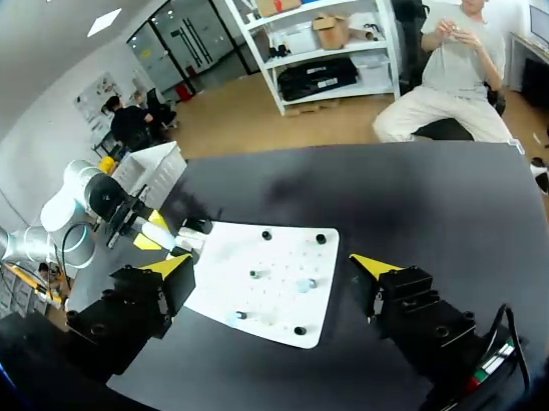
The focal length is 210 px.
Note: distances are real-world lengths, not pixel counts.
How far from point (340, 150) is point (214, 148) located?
1.94m

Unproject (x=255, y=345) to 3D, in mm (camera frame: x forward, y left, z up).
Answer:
(226, 24, -179)

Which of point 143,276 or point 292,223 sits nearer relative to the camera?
point 143,276

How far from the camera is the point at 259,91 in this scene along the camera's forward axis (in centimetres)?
261.1

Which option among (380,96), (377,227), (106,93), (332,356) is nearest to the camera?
(332,356)

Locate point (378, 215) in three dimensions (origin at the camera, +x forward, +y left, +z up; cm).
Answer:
(26.7, -14.2, -1.6)

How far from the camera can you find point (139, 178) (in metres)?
0.66

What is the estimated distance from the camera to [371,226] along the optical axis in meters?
0.26

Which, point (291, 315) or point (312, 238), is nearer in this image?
point (291, 315)

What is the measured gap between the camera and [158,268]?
8.4 centimetres

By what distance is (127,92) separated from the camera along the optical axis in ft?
10.01

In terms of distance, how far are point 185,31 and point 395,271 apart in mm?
4413

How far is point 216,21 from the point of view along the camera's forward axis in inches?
97.99

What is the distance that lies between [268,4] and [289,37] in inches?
13.39

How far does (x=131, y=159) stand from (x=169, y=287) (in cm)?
76.9

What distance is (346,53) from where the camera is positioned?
1.48 meters

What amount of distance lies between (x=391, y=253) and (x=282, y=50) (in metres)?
1.86

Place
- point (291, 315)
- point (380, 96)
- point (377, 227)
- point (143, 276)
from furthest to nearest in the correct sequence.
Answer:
point (380, 96)
point (377, 227)
point (291, 315)
point (143, 276)

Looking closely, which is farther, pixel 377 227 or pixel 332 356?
pixel 377 227

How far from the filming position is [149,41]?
2.70 metres

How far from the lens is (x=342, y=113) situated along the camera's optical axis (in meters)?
1.65

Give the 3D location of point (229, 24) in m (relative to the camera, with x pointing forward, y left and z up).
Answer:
(2.540, 0.781, 3.024)

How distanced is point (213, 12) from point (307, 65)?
243.3cm
